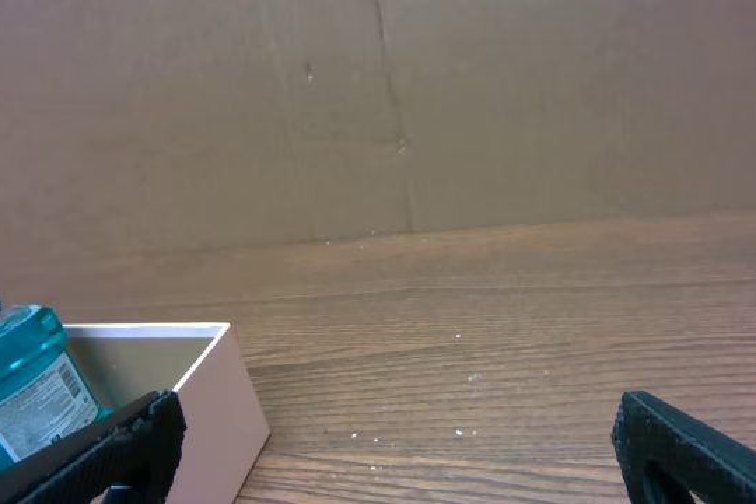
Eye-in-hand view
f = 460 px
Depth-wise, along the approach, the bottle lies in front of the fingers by 0.143 metres.
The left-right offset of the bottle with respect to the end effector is 0.232 metres to the left.
